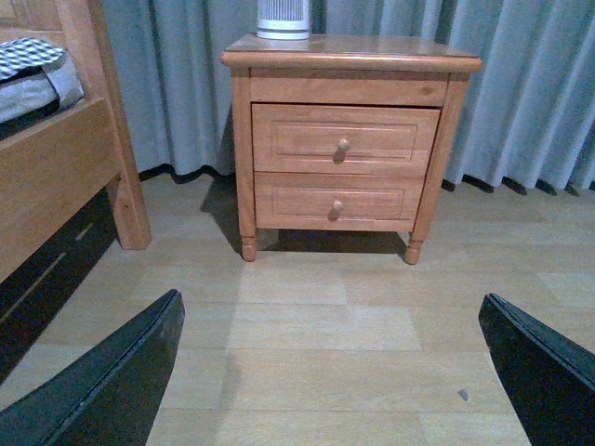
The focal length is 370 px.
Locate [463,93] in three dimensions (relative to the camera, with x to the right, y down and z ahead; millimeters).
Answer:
(310, -252, 688)

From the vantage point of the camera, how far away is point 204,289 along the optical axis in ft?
2.81

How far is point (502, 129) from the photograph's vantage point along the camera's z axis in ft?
3.57

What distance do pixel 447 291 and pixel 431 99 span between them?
0.44 metres

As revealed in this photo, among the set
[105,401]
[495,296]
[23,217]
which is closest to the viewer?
[105,401]

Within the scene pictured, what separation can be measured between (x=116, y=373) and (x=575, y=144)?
129.9 centimetres

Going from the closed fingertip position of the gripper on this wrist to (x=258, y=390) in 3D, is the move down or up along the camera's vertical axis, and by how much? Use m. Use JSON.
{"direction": "down", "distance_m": 0.256}

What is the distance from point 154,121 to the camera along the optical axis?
1066 millimetres

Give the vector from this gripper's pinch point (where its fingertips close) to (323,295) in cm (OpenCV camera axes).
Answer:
(5.2, 13.1, 74.9)

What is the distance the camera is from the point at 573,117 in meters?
1.02

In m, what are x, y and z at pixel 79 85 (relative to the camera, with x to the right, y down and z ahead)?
(-0.409, -0.268, 0.691)

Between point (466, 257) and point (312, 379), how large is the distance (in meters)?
0.57

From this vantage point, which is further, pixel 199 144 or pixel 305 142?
pixel 199 144

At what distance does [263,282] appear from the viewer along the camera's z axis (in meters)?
0.89

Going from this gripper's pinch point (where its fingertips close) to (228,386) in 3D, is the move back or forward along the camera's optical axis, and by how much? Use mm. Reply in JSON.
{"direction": "forward", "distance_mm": 535}

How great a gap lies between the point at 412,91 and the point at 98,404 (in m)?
0.73

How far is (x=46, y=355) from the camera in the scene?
0.67 m

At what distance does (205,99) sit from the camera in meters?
1.04

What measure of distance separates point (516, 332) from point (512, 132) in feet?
3.90

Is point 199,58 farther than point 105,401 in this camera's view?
Yes

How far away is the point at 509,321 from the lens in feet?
0.29

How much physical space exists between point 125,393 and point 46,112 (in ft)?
2.35

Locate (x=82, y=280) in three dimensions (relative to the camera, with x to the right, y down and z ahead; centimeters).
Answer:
(-50.8, 12.3, 87.1)

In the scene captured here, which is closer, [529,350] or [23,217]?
[529,350]

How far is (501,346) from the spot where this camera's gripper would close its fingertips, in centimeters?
4.3

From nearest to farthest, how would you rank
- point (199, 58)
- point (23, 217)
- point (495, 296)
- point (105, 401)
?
point (105, 401)
point (495, 296)
point (23, 217)
point (199, 58)

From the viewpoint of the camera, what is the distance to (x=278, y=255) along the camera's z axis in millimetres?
983
